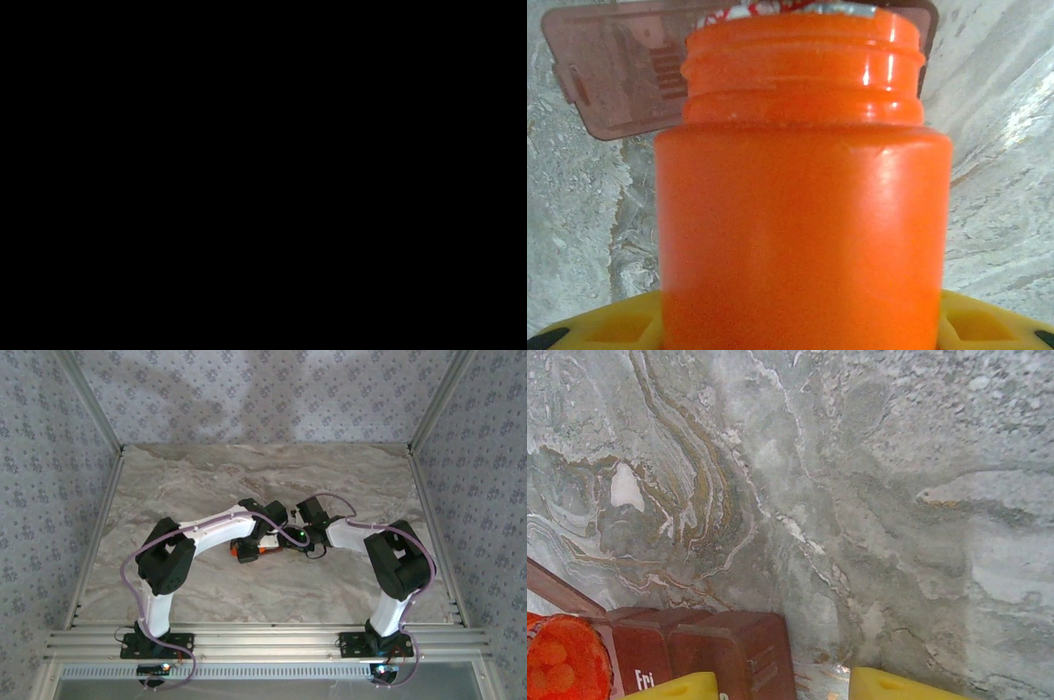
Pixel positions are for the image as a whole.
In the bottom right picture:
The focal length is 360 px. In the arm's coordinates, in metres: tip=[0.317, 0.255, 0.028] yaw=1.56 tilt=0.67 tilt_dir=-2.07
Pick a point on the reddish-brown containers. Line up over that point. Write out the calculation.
Reddish-brown containers: pixel (729, 674)
Spot straight below the gripper: (809, 667)
Gap right in the picture ≈ -0.010 m
Gap up in the picture ≈ 0.004 m
Picture right, in the arm's axes = (cos(yaw), sin(yaw)) = (cos(1.56), sin(1.56)) = (0.011, 1.000)
Picture up, in the arm's axes = (-sin(yaw), cos(yaw)) = (-1.000, 0.011)
Move = gap right * picture right + gap up * picture up = -0.010 * (0.011, 1.000) + 0.004 * (-1.000, 0.011) = (-0.004, -0.010) m
New position = tip + move = (0.317, 0.255) + (-0.004, -0.010) = (0.313, 0.245) m
Length of the move = sqrt((-0.004)^2 + (-0.010)^2) = 0.011 m
Lined up before the move (within 0.02 m)? 0.011 < 0.02, so yes
